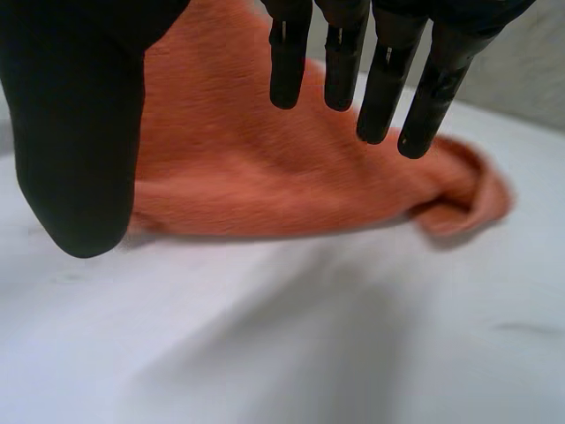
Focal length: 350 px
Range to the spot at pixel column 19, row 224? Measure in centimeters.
That's 24.1 centimeters.
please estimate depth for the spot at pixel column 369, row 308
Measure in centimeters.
I'd say 21.1 centimeters.
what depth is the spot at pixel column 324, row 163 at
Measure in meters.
0.284 meters.
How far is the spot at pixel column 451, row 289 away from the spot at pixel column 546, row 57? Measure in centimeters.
Just about 52.4 centimeters.
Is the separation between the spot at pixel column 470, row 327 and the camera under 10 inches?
Yes
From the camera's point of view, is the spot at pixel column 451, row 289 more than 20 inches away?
No
